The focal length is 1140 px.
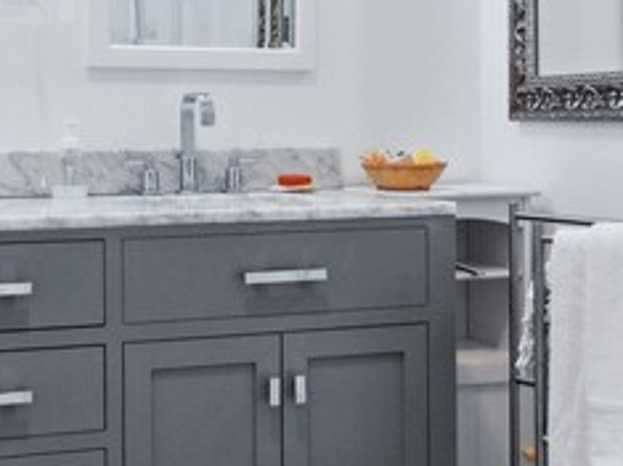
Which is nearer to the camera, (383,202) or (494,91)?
(383,202)

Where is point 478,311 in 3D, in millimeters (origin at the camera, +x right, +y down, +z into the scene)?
(394, 184, 2806)

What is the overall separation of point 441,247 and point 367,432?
38cm

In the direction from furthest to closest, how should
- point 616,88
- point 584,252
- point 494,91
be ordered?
1. point 494,91
2. point 616,88
3. point 584,252

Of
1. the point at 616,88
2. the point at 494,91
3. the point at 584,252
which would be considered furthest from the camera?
the point at 494,91

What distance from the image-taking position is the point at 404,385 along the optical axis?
223 cm

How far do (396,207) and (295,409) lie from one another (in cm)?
43

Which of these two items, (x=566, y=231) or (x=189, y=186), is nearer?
(x=566, y=231)

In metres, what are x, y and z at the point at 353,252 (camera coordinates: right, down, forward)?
(0.08, 0.04, 2.17)

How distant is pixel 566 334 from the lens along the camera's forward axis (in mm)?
1942

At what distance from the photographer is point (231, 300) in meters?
2.08

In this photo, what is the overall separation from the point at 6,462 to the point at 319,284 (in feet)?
2.13

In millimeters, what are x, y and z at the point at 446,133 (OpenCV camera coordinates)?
(332, -249, 2865)

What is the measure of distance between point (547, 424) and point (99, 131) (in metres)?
1.14

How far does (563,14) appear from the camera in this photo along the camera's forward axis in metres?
2.58

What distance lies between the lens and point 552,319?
1.96 meters

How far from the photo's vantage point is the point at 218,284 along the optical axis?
2071 mm

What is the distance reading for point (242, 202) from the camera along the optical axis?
2.23m

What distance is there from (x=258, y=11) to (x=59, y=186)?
631mm

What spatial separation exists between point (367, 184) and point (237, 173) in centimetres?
35

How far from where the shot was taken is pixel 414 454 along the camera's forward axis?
2246 millimetres

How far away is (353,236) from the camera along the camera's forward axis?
217 cm

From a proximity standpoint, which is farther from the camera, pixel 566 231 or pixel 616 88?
pixel 616 88
